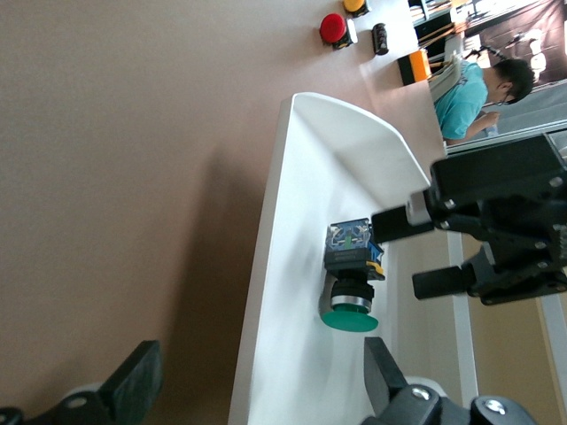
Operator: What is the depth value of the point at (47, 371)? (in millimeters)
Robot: 171 mm
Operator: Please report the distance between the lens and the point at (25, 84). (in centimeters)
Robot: 18.3 cm
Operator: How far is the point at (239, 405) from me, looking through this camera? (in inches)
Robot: 6.7 in
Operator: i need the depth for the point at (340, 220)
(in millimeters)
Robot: 298 mm
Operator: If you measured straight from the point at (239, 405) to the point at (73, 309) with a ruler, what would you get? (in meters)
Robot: 0.104 m
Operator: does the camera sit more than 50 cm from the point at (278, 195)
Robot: no
